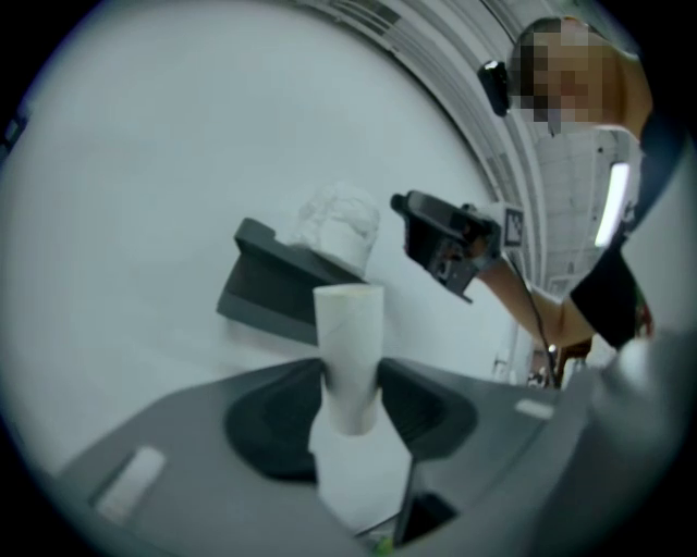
Is the surface at [364, 157] more than 10 centimetres from where the picture was taken? Format: JSON Answer: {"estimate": true}
Is the surface at [326, 380] more than 17 centimetres from where the picture was taken? Format: JSON Answer: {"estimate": false}
Is the surface at [389, 346] more than 53 centimetres from where the picture was taken? Format: JSON Answer: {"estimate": false}
Is the surface at [317, 132] more than 60 centimetres from where the picture was taken? Format: JSON Answer: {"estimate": false}
Is the surface at [204, 205] more than 10 centimetres from where the picture was taken? Format: JSON Answer: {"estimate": true}
